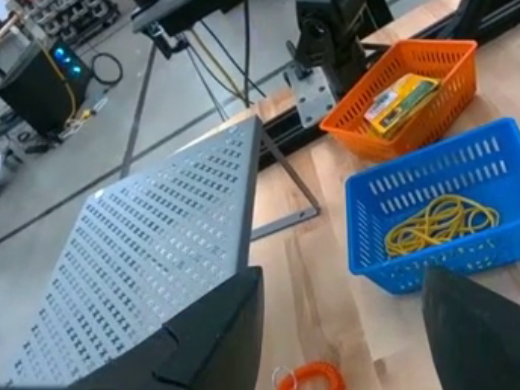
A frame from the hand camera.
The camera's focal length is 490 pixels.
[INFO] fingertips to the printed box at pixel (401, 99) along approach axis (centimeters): 41.3
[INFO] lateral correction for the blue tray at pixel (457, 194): right
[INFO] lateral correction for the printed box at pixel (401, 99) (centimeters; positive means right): 9.1
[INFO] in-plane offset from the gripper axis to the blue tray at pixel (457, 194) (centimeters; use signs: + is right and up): (12.9, -9.2)
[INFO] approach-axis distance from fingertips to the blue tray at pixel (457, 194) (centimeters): 32.0
